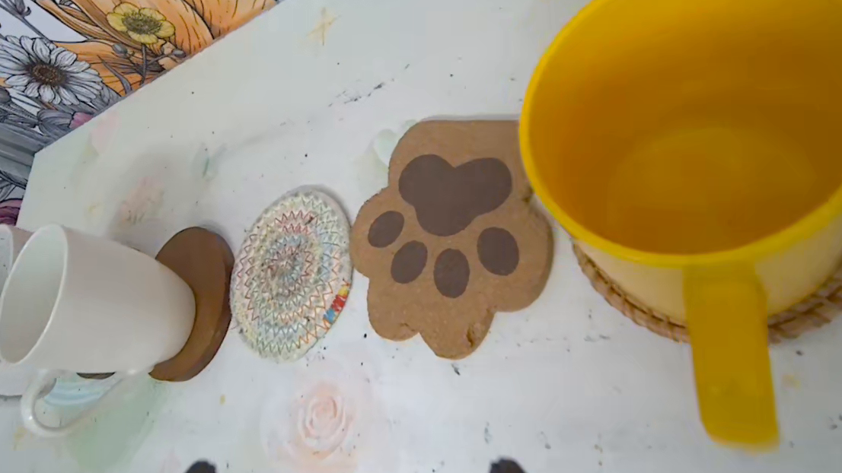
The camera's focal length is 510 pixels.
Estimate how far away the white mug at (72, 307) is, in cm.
32.1
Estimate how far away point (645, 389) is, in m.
0.203
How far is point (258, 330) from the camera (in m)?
0.335
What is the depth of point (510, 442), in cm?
22.8
